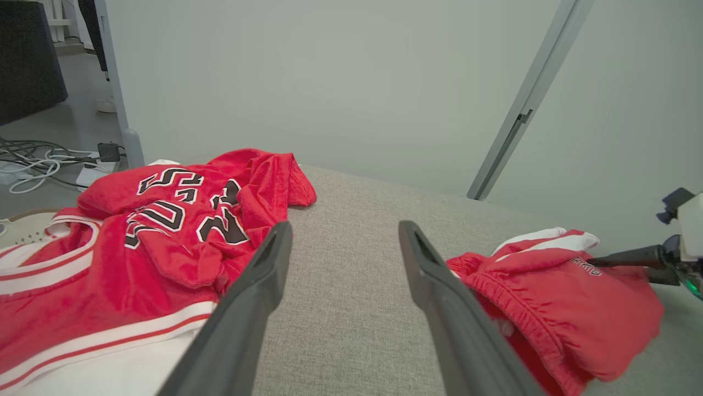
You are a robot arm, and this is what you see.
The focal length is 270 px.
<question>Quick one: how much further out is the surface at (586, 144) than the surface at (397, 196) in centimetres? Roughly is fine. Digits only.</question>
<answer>26</answer>
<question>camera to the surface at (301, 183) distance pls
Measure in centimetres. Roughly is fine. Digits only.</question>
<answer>33</answer>
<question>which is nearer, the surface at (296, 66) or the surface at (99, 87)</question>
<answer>surface at (296, 66)</answer>
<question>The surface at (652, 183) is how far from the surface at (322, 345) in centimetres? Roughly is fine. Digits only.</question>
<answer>103</answer>
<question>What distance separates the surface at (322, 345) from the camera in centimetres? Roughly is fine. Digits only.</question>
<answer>20</answer>
